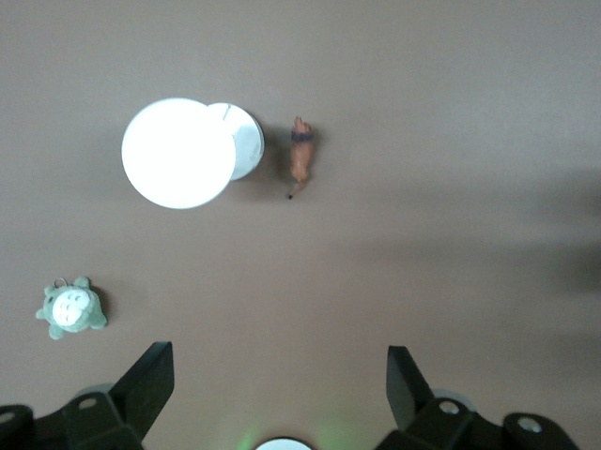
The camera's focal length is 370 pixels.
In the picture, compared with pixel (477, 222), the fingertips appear lower.
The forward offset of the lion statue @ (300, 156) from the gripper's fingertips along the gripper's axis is 39.2 cm.
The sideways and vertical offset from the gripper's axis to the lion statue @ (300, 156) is 0.6 cm right and 13.7 cm up.
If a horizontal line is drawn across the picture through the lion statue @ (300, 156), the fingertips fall below it.
